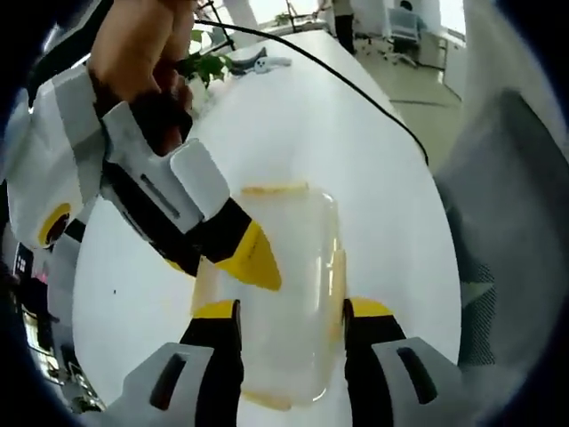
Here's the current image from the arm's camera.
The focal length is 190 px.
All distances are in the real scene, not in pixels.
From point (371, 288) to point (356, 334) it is 11.7 cm.
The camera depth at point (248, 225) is 9.0 cm.
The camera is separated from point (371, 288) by 16.5 cm.
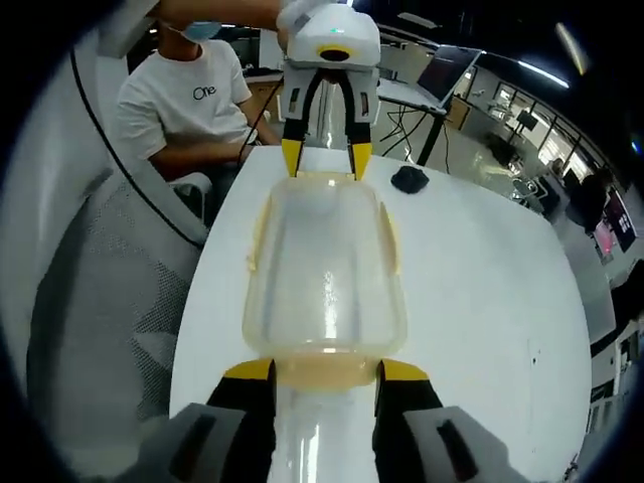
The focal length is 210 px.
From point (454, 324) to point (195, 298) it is 35.8 cm.
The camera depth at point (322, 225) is 22.9 cm.
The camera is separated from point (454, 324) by 25.2 cm.
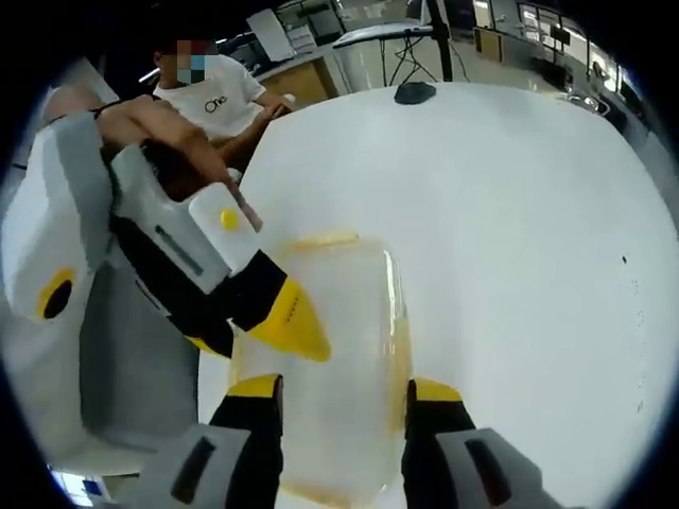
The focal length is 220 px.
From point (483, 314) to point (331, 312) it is 13.9 cm.
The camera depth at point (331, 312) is 20.9 cm.
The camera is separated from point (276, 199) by 30.6 cm.
